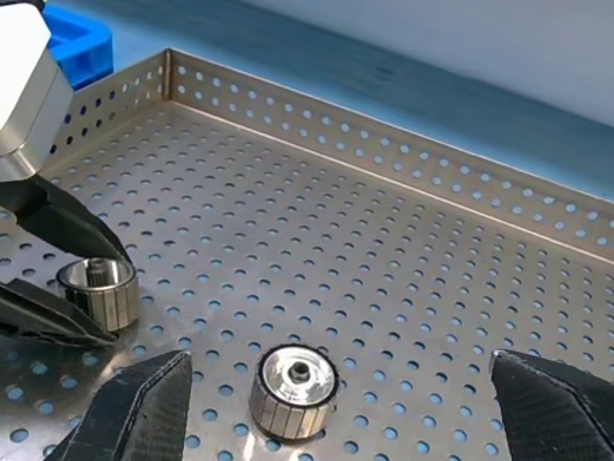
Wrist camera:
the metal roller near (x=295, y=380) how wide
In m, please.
0.032m.
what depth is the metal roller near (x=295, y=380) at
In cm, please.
22.4cm.
